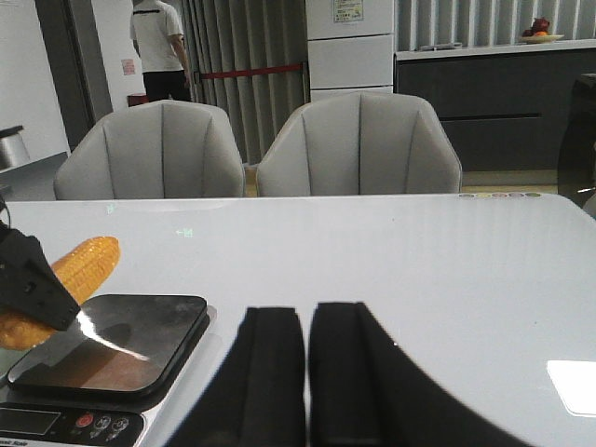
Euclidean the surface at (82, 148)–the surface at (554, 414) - 46.1 in
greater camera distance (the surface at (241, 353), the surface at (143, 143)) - The surface at (143, 143)
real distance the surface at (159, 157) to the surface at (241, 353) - 48.4 in
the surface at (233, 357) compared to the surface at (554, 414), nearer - The surface at (233, 357)
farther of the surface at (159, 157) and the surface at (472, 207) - The surface at (159, 157)
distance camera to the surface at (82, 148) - 47.0 in
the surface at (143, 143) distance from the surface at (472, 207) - 34.2 in
